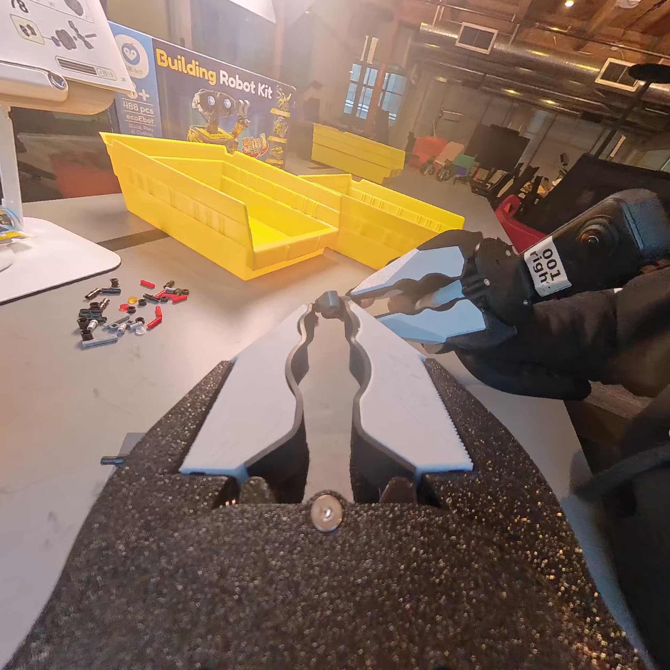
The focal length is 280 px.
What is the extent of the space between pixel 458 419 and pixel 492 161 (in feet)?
17.456

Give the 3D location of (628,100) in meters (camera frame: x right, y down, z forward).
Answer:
(4.414, -3.527, 4.231)

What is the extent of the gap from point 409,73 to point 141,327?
6396 millimetres

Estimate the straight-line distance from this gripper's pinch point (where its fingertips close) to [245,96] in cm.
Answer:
59.2

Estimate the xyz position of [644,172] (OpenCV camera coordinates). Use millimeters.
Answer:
(1059, -555, 962)

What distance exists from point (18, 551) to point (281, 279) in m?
0.338

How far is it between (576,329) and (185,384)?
391 mm

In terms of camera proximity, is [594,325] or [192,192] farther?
[192,192]

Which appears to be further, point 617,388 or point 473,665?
point 617,388

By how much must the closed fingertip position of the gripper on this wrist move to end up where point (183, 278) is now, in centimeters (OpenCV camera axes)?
(-18.8, -5.5, 19.4)

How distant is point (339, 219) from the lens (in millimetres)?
476

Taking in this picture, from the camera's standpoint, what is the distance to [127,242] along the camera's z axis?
38.2 centimetres

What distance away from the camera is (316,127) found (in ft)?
2.979

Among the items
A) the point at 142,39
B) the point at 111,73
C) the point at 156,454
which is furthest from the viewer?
the point at 142,39

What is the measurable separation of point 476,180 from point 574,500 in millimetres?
4743

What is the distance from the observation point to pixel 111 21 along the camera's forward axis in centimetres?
41.2

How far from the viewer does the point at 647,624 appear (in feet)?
0.557

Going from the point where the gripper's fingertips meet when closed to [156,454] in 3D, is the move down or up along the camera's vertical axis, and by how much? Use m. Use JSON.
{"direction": "down", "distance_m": 0.042}

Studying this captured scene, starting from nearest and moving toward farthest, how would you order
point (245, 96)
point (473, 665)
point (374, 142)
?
point (473, 665)
point (245, 96)
point (374, 142)

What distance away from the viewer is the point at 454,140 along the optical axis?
15.344ft

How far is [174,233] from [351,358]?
0.421 metres

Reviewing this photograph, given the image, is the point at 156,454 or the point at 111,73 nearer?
the point at 156,454

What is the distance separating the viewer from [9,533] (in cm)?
14.0

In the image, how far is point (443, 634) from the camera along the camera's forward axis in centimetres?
3.9

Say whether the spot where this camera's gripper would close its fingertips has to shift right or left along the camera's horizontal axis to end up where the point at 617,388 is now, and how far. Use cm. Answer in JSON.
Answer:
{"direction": "right", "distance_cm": 37.1}

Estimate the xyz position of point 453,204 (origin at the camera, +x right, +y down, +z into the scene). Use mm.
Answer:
(445, -489, 1052)

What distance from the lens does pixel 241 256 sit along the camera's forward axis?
35.4 cm
